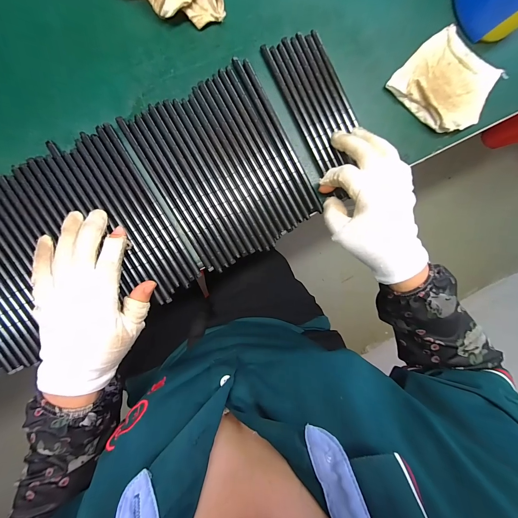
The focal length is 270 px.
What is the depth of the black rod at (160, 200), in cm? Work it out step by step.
Edge pixels: (117, 118), (201, 271)
True span ≈ 17.8 cm
Apparent span = sqrt((201 - 117)^2 + (271 - 118)^2) = 175 px
Distance from the camera = focal length * true span / apparent span = 270 * 17.8 / 175 = 27.5 cm
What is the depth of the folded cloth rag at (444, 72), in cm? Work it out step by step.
Edge pixels: (410, 56), (478, 120)
True span ≈ 10.2 cm
Apparent span = sqrt((478 - 410)^2 + (120 - 56)^2) = 93 px
Distance from the camera = focal length * true span / apparent span = 270 * 10.2 / 93 = 29.6 cm
